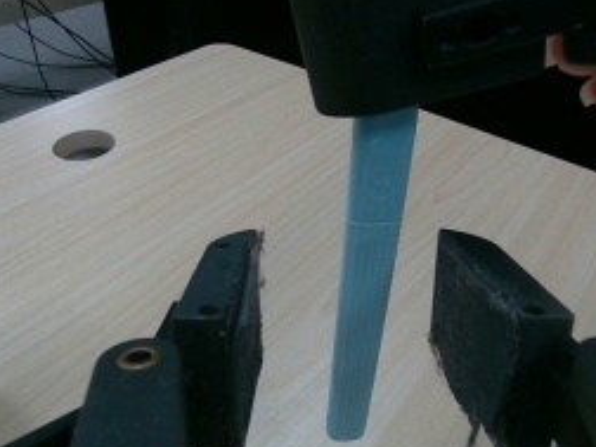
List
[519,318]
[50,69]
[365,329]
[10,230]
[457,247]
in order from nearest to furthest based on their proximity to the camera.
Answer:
[519,318]
[457,247]
[365,329]
[10,230]
[50,69]

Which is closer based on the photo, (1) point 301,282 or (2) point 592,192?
(1) point 301,282

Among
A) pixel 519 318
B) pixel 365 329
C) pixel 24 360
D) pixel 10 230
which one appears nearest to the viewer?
pixel 519 318

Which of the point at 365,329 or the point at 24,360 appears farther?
the point at 24,360

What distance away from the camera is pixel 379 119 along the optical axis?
0.300 feet

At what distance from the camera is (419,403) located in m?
0.25

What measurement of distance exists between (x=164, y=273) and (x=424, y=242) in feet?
0.56

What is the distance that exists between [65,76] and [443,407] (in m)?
1.84

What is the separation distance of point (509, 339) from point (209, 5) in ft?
4.51

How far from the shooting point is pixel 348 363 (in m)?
0.12

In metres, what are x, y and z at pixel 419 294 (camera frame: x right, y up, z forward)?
(0.074, -0.043, 0.309)

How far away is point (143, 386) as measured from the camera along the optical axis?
0.06 m

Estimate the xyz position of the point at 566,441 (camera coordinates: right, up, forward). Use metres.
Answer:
(0.037, -0.030, 0.068)

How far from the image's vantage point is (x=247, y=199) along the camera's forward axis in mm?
375

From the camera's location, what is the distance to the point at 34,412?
23.9 centimetres

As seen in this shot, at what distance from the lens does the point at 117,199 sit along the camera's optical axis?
14.48 inches

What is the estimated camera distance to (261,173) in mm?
401

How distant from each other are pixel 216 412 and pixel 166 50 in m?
1.46

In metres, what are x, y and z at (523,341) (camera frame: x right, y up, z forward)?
(0.031, -0.016, 0.070)

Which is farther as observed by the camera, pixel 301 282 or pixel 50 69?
pixel 50 69

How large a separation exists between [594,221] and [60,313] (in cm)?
36.7

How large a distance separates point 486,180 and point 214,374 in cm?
37.3

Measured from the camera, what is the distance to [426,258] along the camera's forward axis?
13.15 inches
